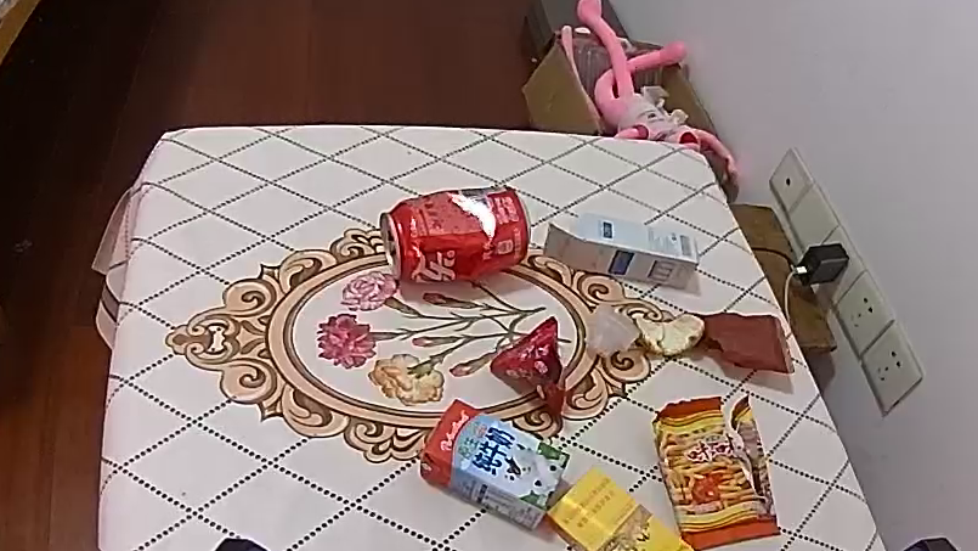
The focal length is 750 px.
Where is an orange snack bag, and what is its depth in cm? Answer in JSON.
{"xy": [714, 472], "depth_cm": 53.2}
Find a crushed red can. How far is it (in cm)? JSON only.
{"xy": [457, 247], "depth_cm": 54.9}
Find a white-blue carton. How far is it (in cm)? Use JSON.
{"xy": [621, 251], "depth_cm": 62.3}
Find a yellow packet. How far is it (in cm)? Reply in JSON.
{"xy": [623, 539], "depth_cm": 47.9}
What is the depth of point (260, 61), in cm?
136.1
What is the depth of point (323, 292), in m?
0.546
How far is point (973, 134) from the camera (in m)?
0.796
